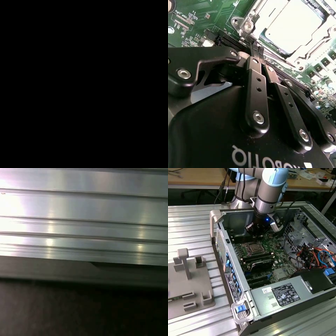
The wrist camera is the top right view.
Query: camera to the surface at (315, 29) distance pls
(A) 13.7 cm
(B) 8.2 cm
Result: A
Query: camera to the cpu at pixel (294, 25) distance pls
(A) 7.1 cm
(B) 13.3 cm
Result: B
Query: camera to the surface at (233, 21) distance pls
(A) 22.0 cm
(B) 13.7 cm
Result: B
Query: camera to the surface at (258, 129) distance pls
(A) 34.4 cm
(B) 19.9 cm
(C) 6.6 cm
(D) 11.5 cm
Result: C
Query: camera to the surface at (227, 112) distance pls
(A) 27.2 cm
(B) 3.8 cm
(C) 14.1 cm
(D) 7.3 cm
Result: D
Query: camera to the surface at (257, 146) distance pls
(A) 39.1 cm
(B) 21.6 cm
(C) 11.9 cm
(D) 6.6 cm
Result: D
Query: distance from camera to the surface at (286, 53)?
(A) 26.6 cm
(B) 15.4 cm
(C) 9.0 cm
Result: B
